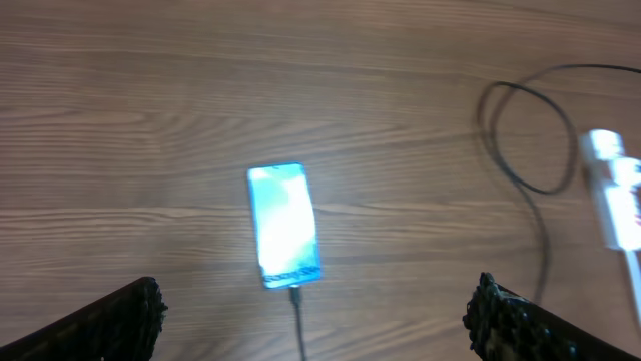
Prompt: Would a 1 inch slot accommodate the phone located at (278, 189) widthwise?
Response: No.

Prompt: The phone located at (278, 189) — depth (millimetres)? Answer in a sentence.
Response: The range from the camera to the phone located at (278, 189) is 433 millimetres.

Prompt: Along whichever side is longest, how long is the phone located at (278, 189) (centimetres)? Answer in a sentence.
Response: Physically, the phone located at (278, 189) is about 15.8 centimetres in length.

